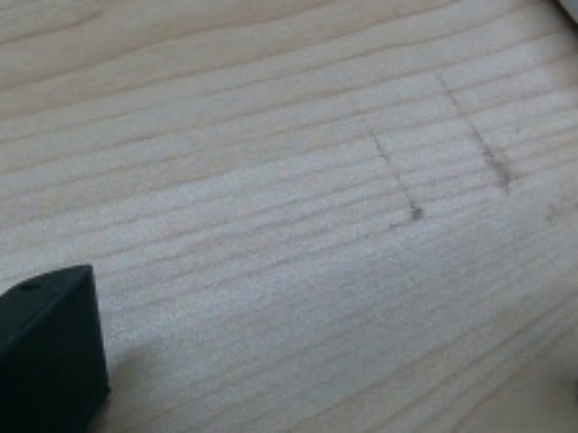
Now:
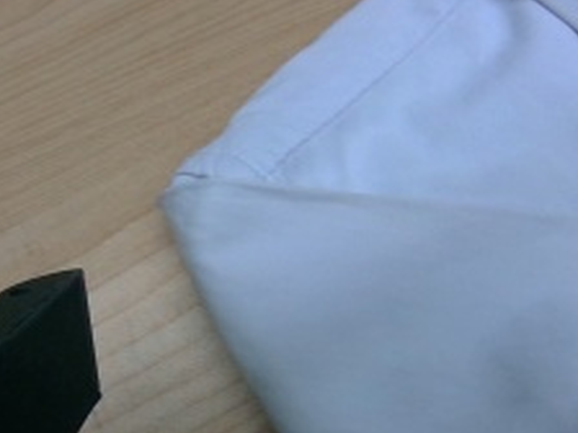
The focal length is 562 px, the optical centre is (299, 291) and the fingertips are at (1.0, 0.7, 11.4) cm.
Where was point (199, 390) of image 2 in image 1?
[565, 100]
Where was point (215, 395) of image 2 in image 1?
out of view
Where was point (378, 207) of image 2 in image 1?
out of view
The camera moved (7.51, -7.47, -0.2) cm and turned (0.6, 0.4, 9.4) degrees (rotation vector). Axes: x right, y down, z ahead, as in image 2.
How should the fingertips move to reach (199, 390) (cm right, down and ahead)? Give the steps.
Match in image 1: (565, 100)
Lens distortion: small
Without the rotation = (565, 100) rotated by (-0.6, -0.4, -9.4) degrees = (525, 67)
Parallax in x = 525 - 199 = 326 px
Pixels from centre = 525 - 299 = 226 px
Depth = (focal length · move right - pixels from centre · move ahead) / parallax = (562 · 7.51 - 226 · (-0.2)) / 326 = (4220.62 - (-45.2)) / 326 = 4265.82 / 326 = 13.1 cm
Right of the camera = (x - centre x) · depth / focal length = (199 - 299) · 13.1 / 562 = -2.3 cm
Down from the camera = (y - centre y) · depth / focal length = (390 - 291) · 13.1 / 562 = 2.3 cm
From the fingertips = (right, down, depth) - fingertips = (-2.3, 2.3, 13.1) - (1.0, 0.7, 11.4) = (-3.3, 1.6, 1.7) cm
Between the fingers? no
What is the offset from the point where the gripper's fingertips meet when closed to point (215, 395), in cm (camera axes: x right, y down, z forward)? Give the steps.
Match in image 1: out of view, so can't triangulate
Estimated depth ≈ 13.0 cm
Right of the camera = (x - centre x) · depth / focal length = (215 - 299) · 13.0 / 562 = -1.9 cm
Down from the camera = (y - centre y) · depth / focal length = (395 - 291) · 13.0 / 562 = 2.4 cm
From the fingertips = (right, down, depth) - fingertips = (-1.9, 2.4, 13.0) - (1.0, 0.7, 11.4) = (-2.9, 1.7, 1.6) cm
Between the fingers? no
